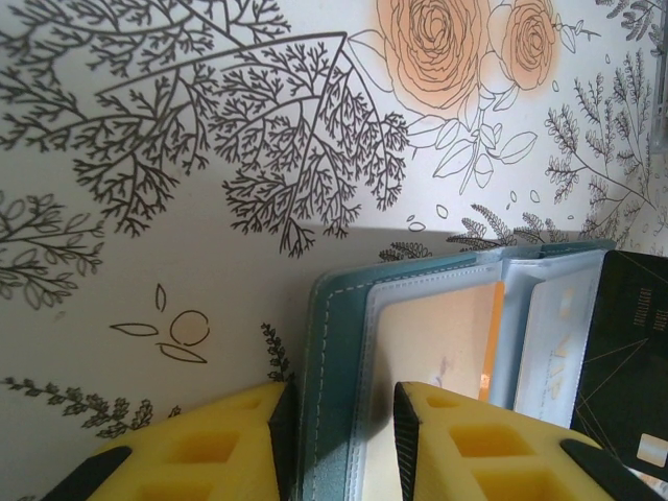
How far do the arm's fingertips sit from the dark grey card near <626, 354>? From the end effector fingertips to the dark grey card near <626, 354> it is 0.130 meters.
